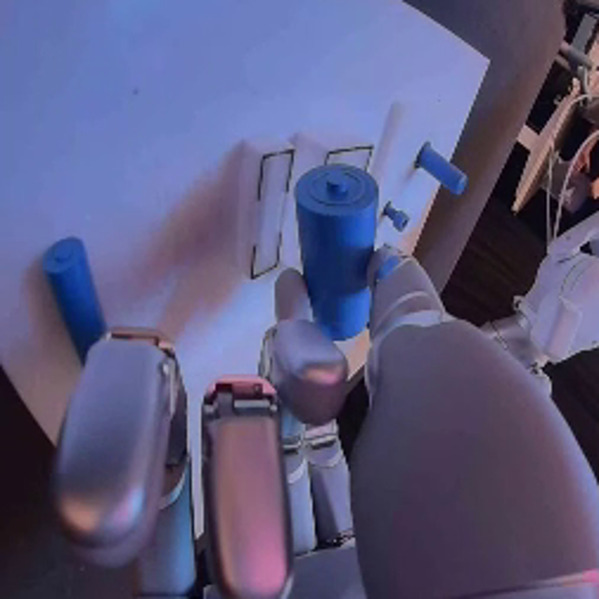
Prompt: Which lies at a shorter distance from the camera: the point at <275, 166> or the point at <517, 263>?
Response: the point at <275, 166>

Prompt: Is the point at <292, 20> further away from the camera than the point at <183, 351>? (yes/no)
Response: no

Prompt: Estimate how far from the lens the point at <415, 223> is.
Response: 33.6 centimetres

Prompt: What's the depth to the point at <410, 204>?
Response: 28.8 centimetres

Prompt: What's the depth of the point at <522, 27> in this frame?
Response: 27.0 centimetres

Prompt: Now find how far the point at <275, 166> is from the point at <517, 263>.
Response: 209.2 centimetres

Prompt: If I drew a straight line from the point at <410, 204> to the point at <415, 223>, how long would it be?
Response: 5.3 centimetres

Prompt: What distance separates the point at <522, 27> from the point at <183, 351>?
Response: 43.3 centimetres

